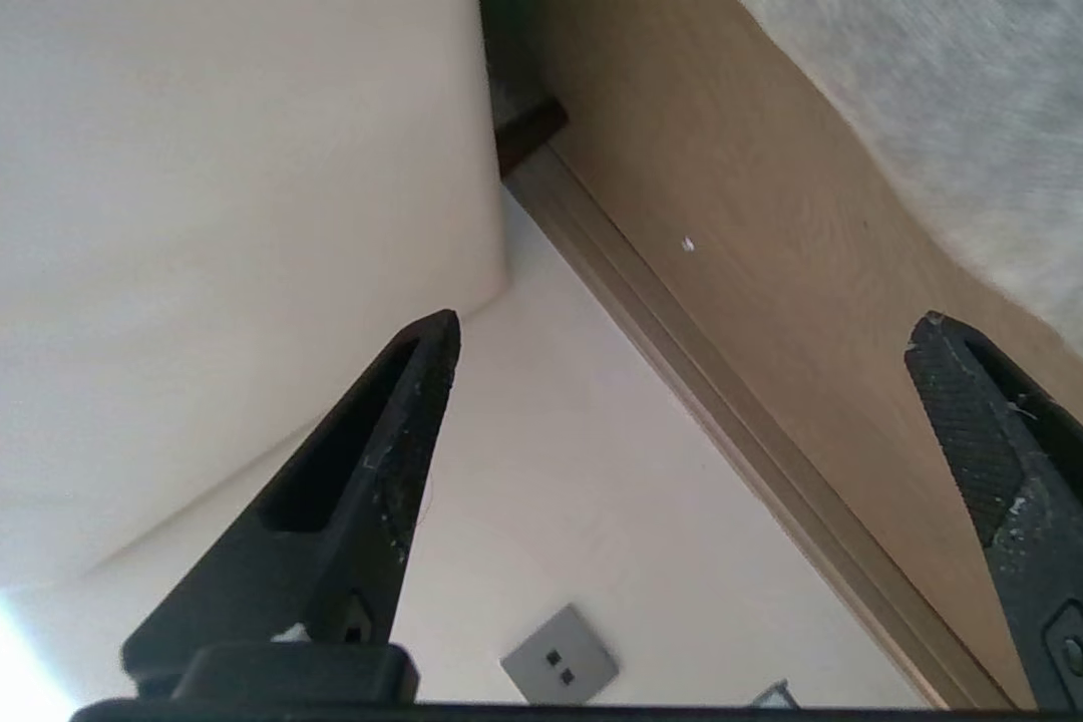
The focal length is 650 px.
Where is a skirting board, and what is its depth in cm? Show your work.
Position in the image: (850, 560)
Endpoints: (732, 464), (777, 426)
Size in the image = √((777 - 732)² + (464 - 426)²) = 59 px
Physical size ≈ 6.7 cm
Distance from the camera = focal length × physical size / size in the image = 650 × 6.7 / 59 = 73.8 cm
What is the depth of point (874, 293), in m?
0.481
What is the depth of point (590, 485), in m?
0.711
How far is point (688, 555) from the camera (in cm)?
70.5
